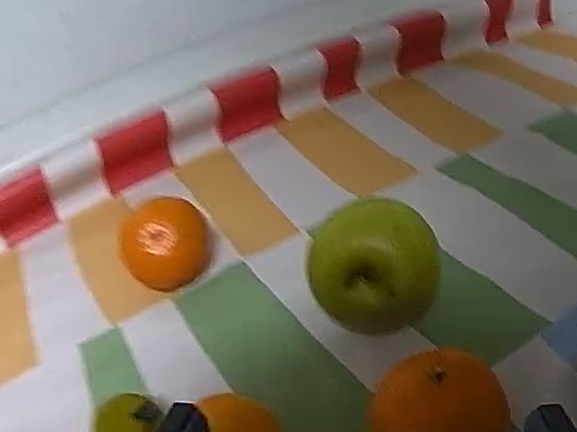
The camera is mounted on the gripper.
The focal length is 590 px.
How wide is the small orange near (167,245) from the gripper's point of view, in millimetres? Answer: Close to 40 millimetres.
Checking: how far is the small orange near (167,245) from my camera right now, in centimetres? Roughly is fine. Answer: I'd say 24 centimetres.
